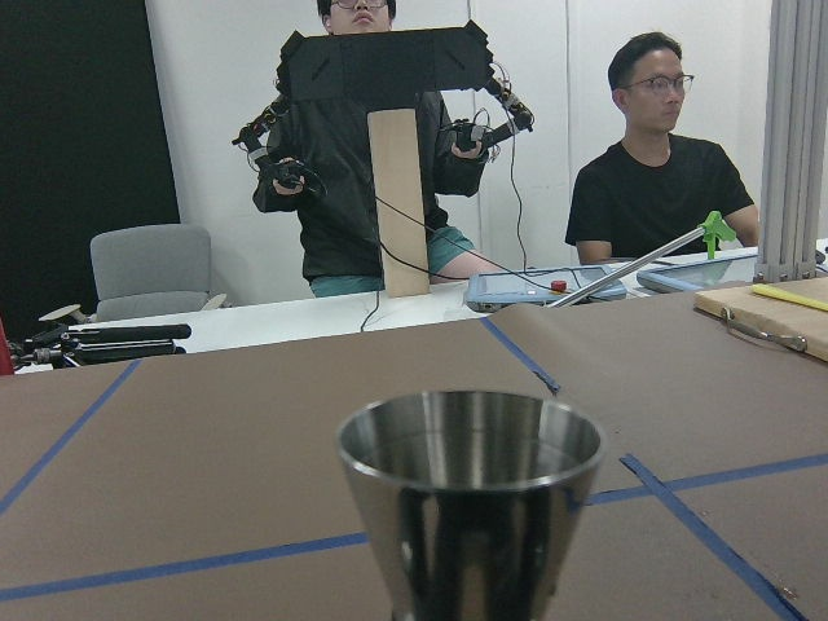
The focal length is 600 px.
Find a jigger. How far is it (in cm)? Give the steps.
Position in the image: (444, 542)
Edge pixels: (359, 506), (581, 506)
Span in the image = 581 - 359 = 222 px
Physical span ≈ 6.6 cm
Depth = focal length · physical span / span in the image = 600 · 6.6 / 222 = 17.8 cm
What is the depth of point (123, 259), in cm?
219.5
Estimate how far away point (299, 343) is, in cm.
69.2
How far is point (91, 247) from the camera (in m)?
2.188
